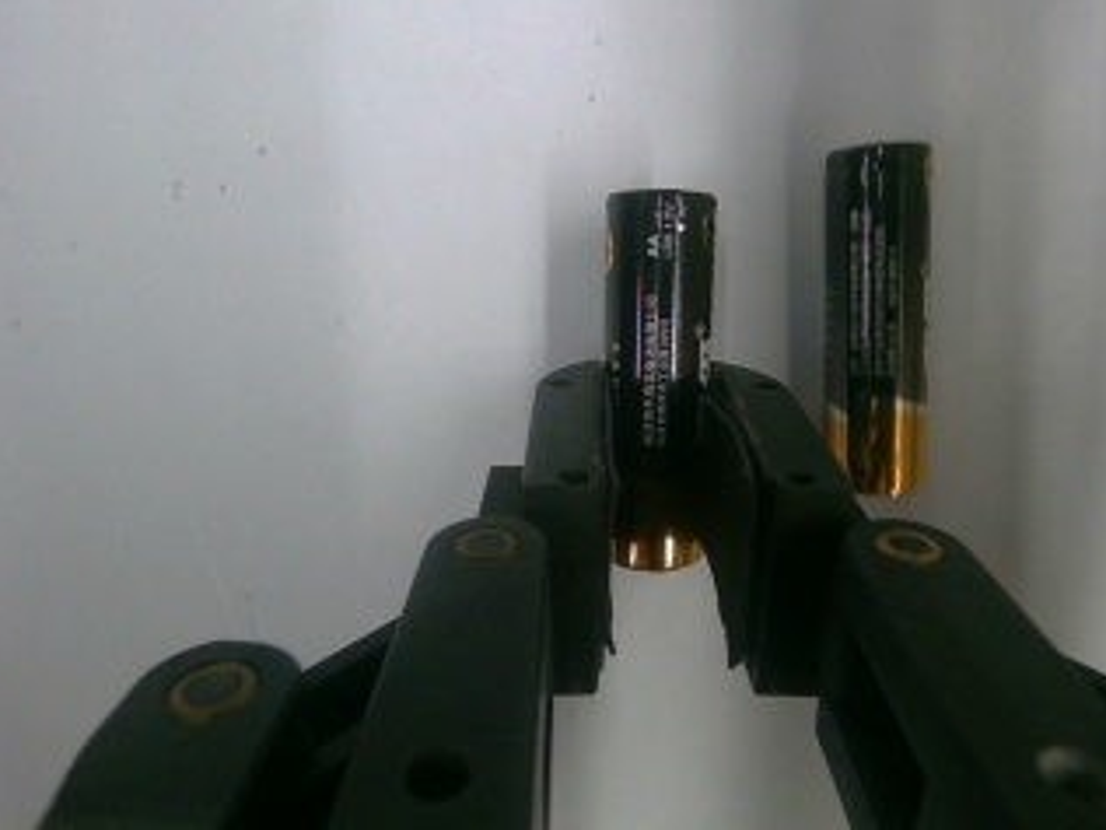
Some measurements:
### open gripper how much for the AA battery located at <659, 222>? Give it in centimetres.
Looks like 1.1 cm.

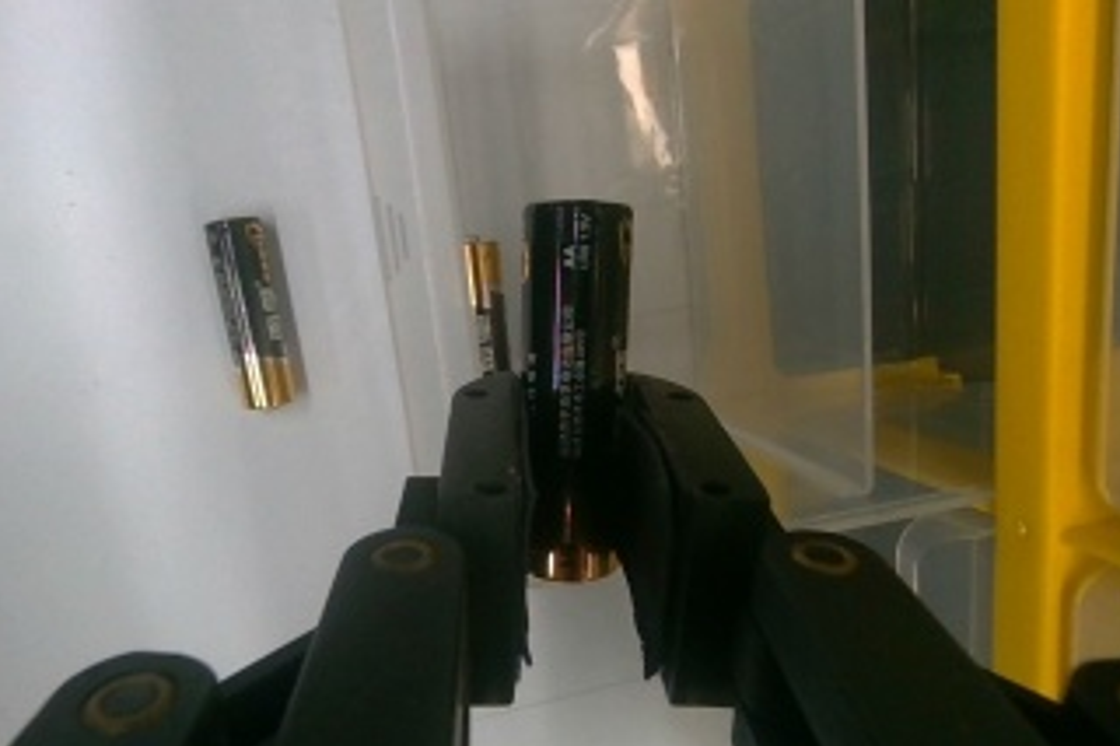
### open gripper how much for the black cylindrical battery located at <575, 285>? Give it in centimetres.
Looks like 1.3 cm.

